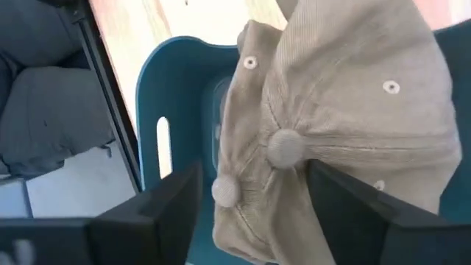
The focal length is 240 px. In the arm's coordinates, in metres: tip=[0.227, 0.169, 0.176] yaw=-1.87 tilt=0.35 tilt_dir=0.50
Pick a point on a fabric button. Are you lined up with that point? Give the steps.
Fabric button: at (285, 150)
Where the gripper would land: (258, 170)
Gap right in the image ≈ 0.013 m
Gap up in the image ≈ 0.010 m
Image right, in the arm's axes = (cos(yaw), sin(yaw)) = (cos(-1.87), sin(-1.87)) = (-0.295, -0.956)
Image up, in the arm's axes = (-sin(yaw), cos(yaw)) = (0.956, -0.295)
Move = gap right × image right + gap up × image up = 0.013 × (-0.295, -0.956) + 0.010 × (0.956, -0.295) = (0.006, -0.015) m
Target = tip + move = (0.227, 0.169) + (0.006, -0.015) = (0.233, 0.154) m
Length of the move = √(0.006² + (-0.015)²) = 0.016 m
Lined up (within 0.02 m)? 0.016 < 0.02, so yes
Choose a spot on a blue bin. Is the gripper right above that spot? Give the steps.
Blue bin: at (188, 68)
Where the gripper would land: (258, 170)
Gap right in the image ≈ -0.082 m
Gap up in the image ≈ 0.063 m
Image right, in the arm's axes = (cos(yaw), sin(yaw)) = (cos(-1.87), sin(-1.87)) = (-0.295, -0.956)
Image up, in the arm's axes = (-sin(yaw), cos(yaw)) = (0.956, -0.295)
Move = gap right × image right + gap up × image up = -0.082 × (-0.295, -0.956) + 0.063 × (0.956, -0.295) = (0.084, 0.060) m
Target = tip + move = (0.227, 0.169) + (0.084, 0.060) = (0.311, 0.229) m
Length of the move = √(0.084² + 0.060²) = 0.103 m
Lined up (within 0.02 m)? 0.103 ≥ 0.02, so no
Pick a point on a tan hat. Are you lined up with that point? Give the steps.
Tan hat: at (339, 99)
Where the gripper would land: (258, 170)
Gap right in the image ≈ 0.036 m
Gap up in the image ≈ 0.032 m
Image right, in the arm's axes = (cos(yaw), sin(yaw)) = (cos(-1.87), sin(-1.87)) = (-0.295, -0.956)
Image up, in the arm's axes = (-sin(yaw), cos(yaw)) = (0.956, -0.295)
Move = gap right × image right + gap up × image up = 0.036 × (-0.295, -0.956) + 0.032 × (0.956, -0.295) = (0.020, -0.044) m
Target = tip + move = (0.227, 0.169) + (0.020, -0.044) = (0.247, 0.125) m
Length of the move = √(0.020² + (-0.044)²) = 0.048 m
Lined up (within 0.02 m)? 0.048 ≥ 0.02, so no
